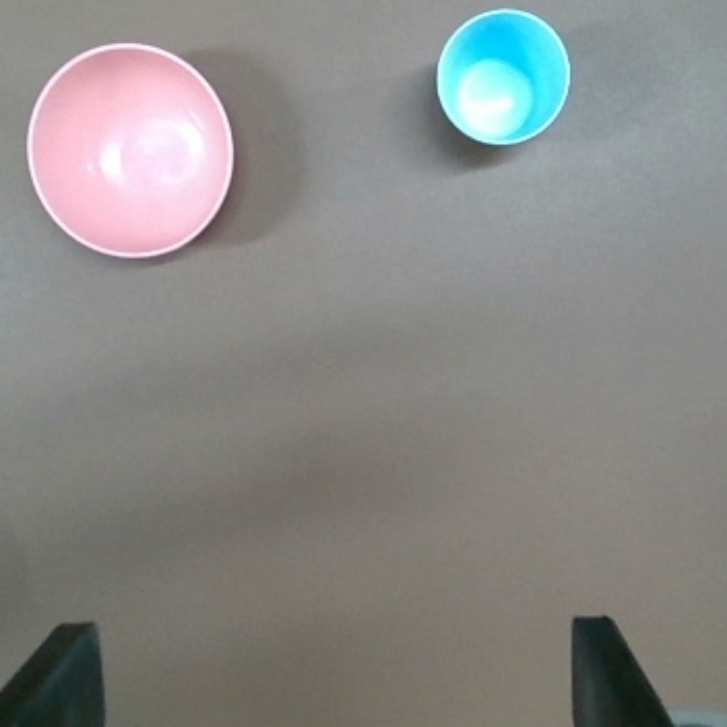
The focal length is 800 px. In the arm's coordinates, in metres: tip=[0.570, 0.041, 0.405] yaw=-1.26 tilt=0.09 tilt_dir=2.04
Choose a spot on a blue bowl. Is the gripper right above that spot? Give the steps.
Blue bowl: pixel (504, 67)
Spot straight below the gripper: (423, 347)
Error right in the image ≈ 0.056 m
Error up in the image ≈ 0.190 m
Image right, in the arm's axes = (cos(yaw), sin(yaw)) = (cos(-1.26), sin(-1.26)) = (0.306, -0.952)
Image up, in the arm's axes = (-sin(yaw), cos(yaw)) = (0.952, 0.306)
Move = error right × image right + error up × image up = 0.056 × (0.306, -0.952) + 0.190 × (0.952, 0.306) = (0.198, 0.005) m
Goal = tip + move = (0.570, 0.041) + (0.198, 0.005) = (0.768, 0.046) m
Length of the move = √(0.198² + 0.005²) = 0.198 m
Lined up (within 0.02 m)? 0.198 ≥ 0.02, so no
